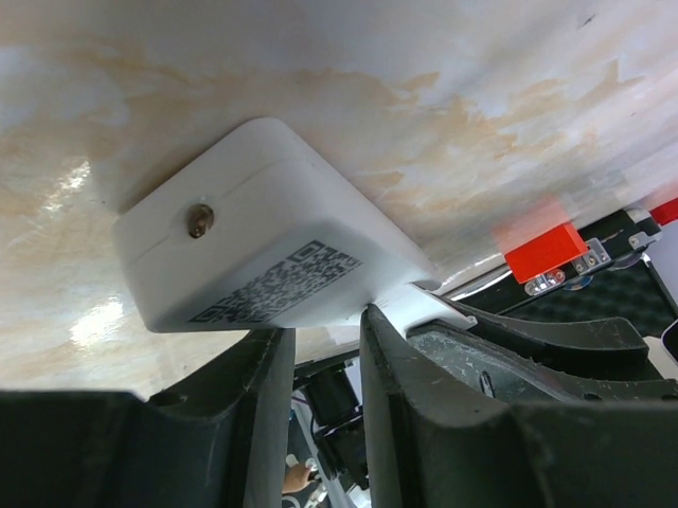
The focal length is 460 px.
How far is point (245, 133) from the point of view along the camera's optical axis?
0.216 feet

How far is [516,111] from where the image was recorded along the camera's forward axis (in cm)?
10.8

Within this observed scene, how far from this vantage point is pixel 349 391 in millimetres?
582

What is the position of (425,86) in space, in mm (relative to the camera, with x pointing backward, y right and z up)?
(-80, 15, 29)

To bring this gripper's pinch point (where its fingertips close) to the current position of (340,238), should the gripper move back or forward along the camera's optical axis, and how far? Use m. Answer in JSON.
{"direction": "back", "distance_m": 0.074}

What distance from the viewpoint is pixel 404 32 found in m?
0.064

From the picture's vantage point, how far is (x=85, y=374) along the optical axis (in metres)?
0.163

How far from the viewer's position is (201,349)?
0.212 m

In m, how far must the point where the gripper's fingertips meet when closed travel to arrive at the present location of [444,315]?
0.057

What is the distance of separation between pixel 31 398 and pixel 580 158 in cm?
19.0

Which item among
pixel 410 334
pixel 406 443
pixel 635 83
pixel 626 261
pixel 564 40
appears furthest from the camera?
pixel 626 261

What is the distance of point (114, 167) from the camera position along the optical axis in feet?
0.210

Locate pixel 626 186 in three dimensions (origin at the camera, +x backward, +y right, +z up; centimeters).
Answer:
(-30.2, 18.7, 4.4)

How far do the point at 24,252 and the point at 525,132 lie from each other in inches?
4.65

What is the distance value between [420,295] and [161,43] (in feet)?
0.398

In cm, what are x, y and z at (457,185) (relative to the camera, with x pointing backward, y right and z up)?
(-14.2, 3.6, 2.1)

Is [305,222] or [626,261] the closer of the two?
[305,222]

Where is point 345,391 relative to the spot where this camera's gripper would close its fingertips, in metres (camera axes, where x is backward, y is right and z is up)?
(-0.431, 0.013, -0.154)

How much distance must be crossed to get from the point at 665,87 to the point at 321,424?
0.518m

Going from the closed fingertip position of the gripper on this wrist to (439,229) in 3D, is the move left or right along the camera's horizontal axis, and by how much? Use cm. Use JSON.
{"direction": "right", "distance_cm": 4.5}

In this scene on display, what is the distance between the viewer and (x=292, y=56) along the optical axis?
59mm

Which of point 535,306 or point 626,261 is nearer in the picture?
point 626,261

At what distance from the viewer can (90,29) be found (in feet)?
0.142

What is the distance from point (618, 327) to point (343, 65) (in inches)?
8.59

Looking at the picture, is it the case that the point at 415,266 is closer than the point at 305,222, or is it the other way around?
the point at 305,222

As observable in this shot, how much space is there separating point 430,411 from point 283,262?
31 millimetres

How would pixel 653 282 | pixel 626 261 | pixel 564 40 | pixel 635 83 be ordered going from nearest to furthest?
pixel 564 40, pixel 635 83, pixel 626 261, pixel 653 282
